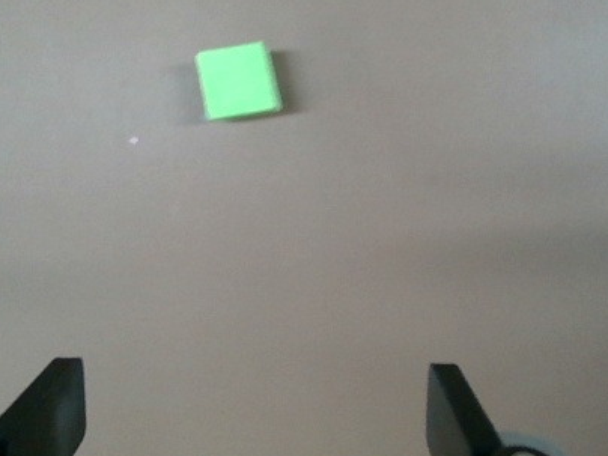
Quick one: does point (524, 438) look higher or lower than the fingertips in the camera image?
lower
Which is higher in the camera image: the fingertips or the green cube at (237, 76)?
the green cube at (237, 76)
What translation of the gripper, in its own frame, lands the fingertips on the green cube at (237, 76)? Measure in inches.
left by 1.6 / up by 4.5 / forward by 14.0
